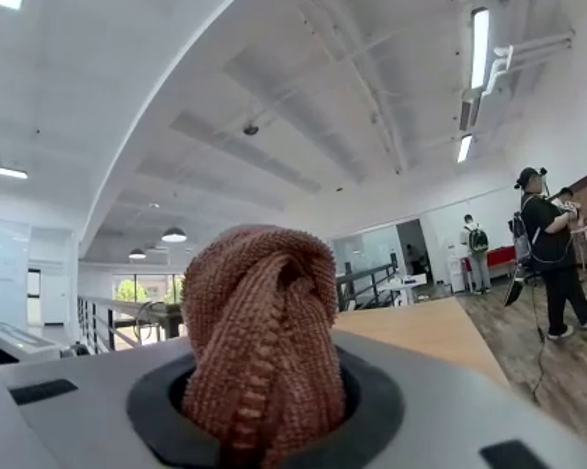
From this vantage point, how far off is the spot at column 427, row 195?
Approximately 570.8 cm
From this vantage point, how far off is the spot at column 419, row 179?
Approximately 580.9 cm
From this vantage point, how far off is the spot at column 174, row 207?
Approximately 613.7 cm
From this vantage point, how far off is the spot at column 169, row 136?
Approximately 338.0 cm
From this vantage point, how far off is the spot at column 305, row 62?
Approximately 234.6 cm
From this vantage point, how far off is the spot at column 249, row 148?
Approximately 443.0 cm
